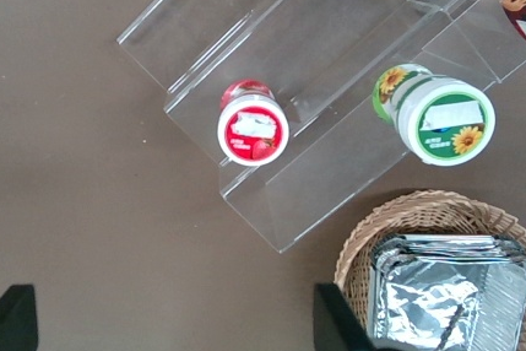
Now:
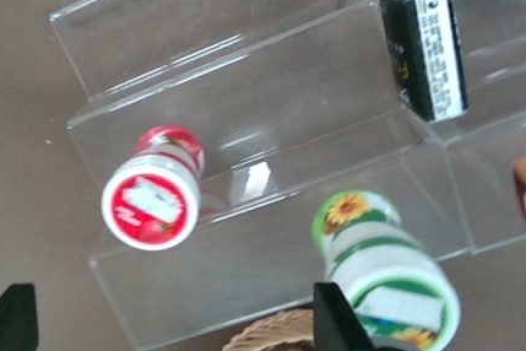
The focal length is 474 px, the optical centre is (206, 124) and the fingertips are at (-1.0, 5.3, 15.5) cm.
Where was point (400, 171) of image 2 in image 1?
[420, 41]
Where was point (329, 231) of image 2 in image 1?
[385, 99]
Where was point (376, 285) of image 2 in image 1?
[427, 107]
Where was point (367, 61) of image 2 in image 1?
out of view
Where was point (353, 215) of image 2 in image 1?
[398, 81]
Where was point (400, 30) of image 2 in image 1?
out of view
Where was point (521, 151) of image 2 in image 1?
out of view
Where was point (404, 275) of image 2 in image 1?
[443, 93]
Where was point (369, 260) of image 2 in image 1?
[417, 95]
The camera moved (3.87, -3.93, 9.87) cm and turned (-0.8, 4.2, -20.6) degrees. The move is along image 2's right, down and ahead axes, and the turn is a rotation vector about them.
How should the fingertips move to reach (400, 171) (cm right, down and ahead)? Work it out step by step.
Same point in image 1: (420, 41)
Lens distortion: small
With the camera's turn undone = (420, 41) rotated by (0.8, -4.2, 20.6) degrees = (396, 109)
Parallax in y = 109 − 171 = -62 px
Pixels from centre = 109 − 124 = -15 px
Depth = (focal length × move down − pixels from centre × move ahead) / parallax = (474 × (-3.93) − (-15) × 9.87) / (-62) = (-1862.82 − (-148.05)) / (-62) = -1714.77 / (-62) = 27.7 cm
Right of the camera = (x − centre x) × depth / focal length = (400 − 206) × 27.7 / 474 = 11.3 cm
Down from the camera = (y − centre y) × depth / focal length = (171 − 124) × 27.7 / 474 = 2.7 cm
From the fingertips = (right, down, depth) − fingertips = (11.3, 2.7, 27.7) − (-1.0, 5.3, 15.5) = (12.3, -2.6, 12.2) cm
Would the fingertips close on that exact spot? no
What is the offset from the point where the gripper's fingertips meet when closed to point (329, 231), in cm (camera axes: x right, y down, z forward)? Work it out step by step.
Same point in image 1: (385, 99)
Lens distortion: small
With the camera's turn undone = (385, 99) rotated by (0.8, -4.2, 20.6) degrees = (346, 150)
Parallax in y = 150 − 231 = -81 px
Pixels from centre = 150 − 124 = 26 px
Depth = (focal length × move down − pixels from centre × move ahead) / parallax = (474 × (-3.93) − 26 × 9.87) / (-81) = (-1862.82 − 256.62) / (-81) = -2119.44 / (-81) = 26.2 cm
Right of the camera = (x − centre x) × depth / focal length = (329 − 206) × 26.2 / 474 = 6.8 cm
Down from the camera = (y − centre y) × depth / focal length = (231 − 124) × 26.2 / 474 = 5.9 cm
From the fingertips = (right, down, depth) − fingertips = (6.8, 5.9, 26.2) − (-1.0, 5.3, 15.5) = (7.8, 0.6, 10.7) cm
Would the fingertips close on that exact spot? no
